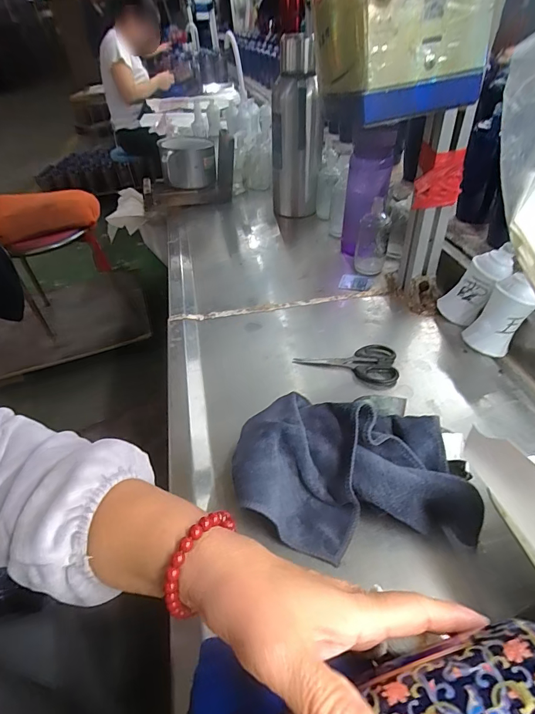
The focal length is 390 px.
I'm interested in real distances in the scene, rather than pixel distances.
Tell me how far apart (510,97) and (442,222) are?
0.281 metres

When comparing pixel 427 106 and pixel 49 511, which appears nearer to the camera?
pixel 49 511

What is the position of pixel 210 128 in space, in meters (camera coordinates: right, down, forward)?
(-0.235, -0.944, 1.597)

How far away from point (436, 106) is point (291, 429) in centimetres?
39.4

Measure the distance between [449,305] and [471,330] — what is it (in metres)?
0.058

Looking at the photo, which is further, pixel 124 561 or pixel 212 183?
pixel 212 183

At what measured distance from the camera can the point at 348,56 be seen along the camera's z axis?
15.41 inches

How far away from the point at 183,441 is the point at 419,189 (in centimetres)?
44.2

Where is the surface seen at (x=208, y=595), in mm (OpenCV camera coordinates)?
(-29, 117, 189)

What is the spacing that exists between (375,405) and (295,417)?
0.115m

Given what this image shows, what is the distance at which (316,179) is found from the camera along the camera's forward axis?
873mm

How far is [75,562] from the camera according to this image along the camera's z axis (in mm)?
240

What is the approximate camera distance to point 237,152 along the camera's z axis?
3.294ft

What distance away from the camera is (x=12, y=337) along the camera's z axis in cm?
161.6

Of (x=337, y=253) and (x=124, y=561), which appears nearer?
(x=124, y=561)

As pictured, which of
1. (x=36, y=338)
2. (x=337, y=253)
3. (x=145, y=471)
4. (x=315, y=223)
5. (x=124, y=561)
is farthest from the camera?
(x=36, y=338)

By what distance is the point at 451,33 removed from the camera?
15.16 inches

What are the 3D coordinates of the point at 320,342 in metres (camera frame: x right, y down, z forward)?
(0.076, -0.021, 0.560)

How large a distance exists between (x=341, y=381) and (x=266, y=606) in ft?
1.139

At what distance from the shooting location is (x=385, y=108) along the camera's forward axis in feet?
1.347

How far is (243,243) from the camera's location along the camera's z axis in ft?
2.718

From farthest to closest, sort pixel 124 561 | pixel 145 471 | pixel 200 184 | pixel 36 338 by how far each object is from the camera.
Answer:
pixel 36 338
pixel 200 184
pixel 145 471
pixel 124 561

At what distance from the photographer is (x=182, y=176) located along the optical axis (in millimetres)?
942
